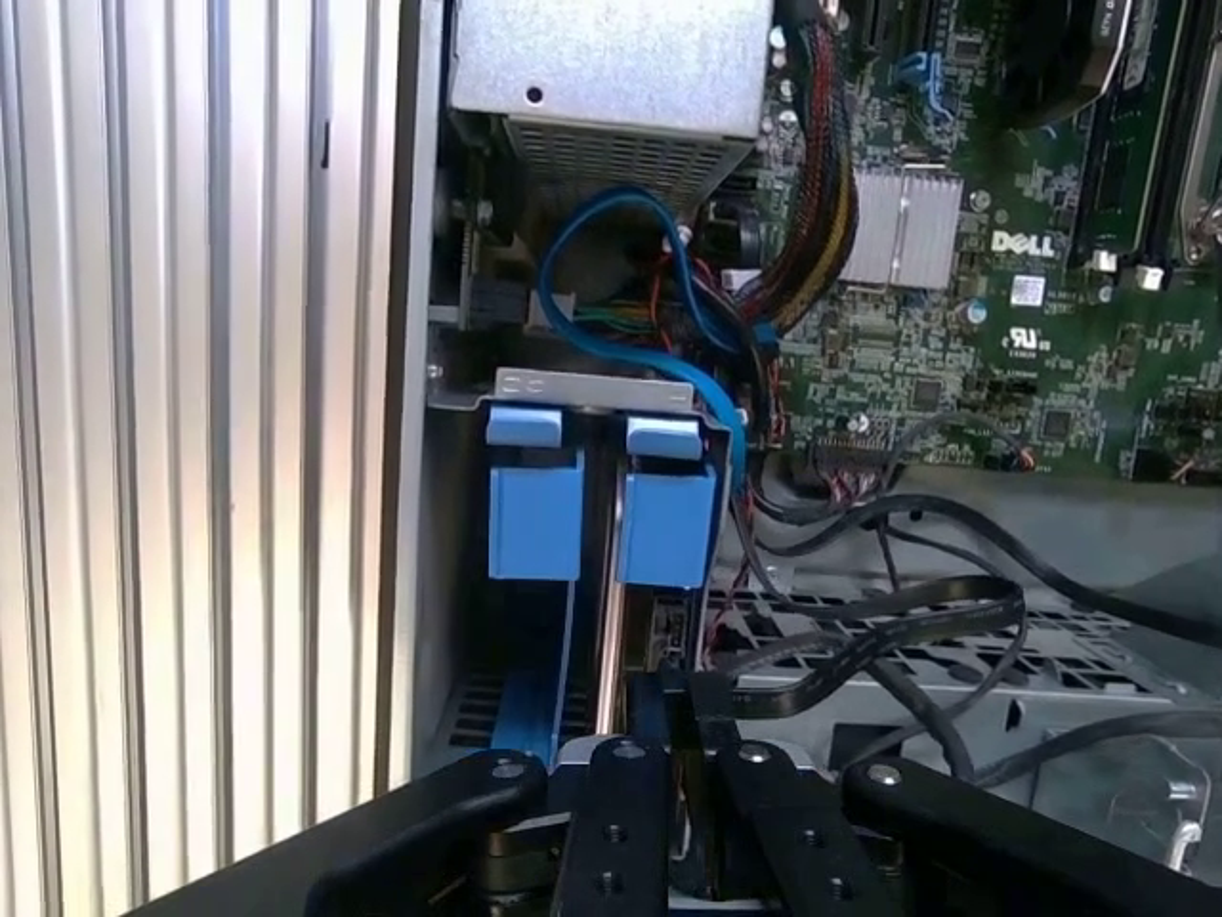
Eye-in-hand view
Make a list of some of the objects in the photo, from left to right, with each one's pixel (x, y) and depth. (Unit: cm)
silver heat sink: [592, 96]; 14.9 cm
black cable: [810, 512]; 30.7 cm
multicolored wire bundle: [818, 247]; 23.4 cm
silver heat sink: [909, 216]; 28.6 cm
black cable: [925, 426]; 30.8 cm
blue cable: [925, 71]; 27.4 cm
black cooling fan: [1062, 56]; 23.5 cm
green motherboard: [1102, 373]; 31.0 cm
black cable: [1180, 723]; 21.4 cm

